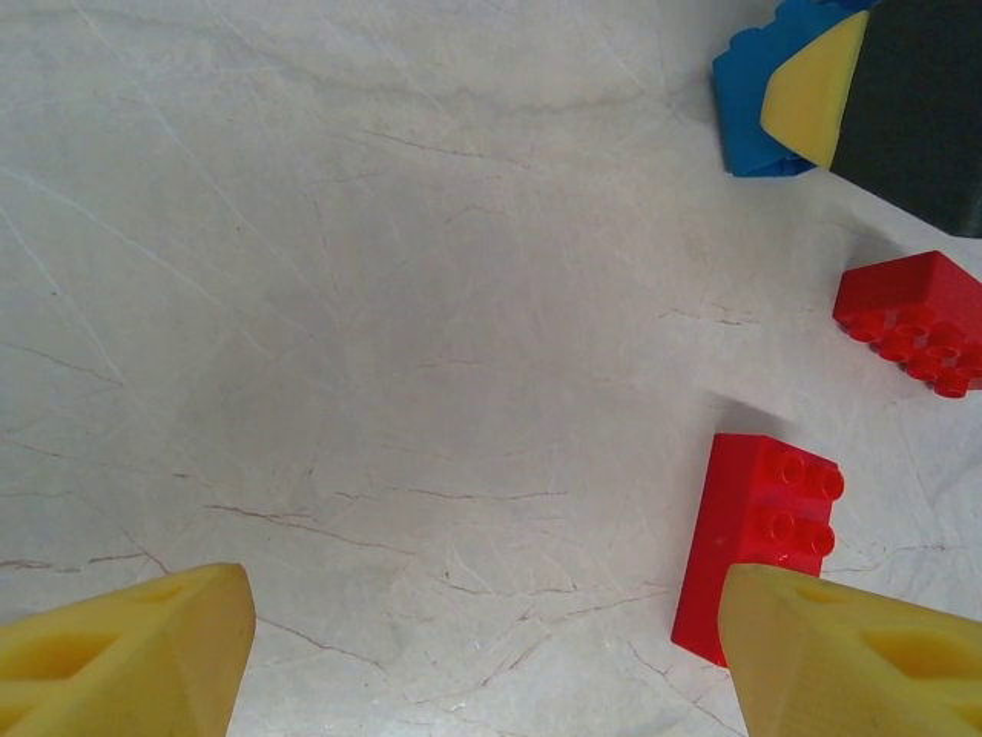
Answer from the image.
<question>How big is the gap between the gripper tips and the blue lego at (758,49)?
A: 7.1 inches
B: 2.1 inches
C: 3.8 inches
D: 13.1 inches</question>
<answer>A: 7.1 inches</answer>
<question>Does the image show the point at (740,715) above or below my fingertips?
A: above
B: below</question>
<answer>B: below</answer>
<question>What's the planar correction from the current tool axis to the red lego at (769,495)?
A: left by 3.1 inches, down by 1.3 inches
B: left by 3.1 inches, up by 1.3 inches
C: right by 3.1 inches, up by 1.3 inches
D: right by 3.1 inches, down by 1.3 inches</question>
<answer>D: right by 3.1 inches, down by 1.3 inches</answer>
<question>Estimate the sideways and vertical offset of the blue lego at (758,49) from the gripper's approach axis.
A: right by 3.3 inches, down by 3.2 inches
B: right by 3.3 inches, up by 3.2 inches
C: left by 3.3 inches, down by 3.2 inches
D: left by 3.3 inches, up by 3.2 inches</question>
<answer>B: right by 3.3 inches, up by 3.2 inches</answer>
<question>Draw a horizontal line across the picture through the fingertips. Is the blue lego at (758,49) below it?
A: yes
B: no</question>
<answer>B: no</answer>
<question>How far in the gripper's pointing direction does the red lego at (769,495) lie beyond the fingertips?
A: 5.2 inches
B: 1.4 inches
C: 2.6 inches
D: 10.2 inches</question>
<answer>C: 2.6 inches</answer>
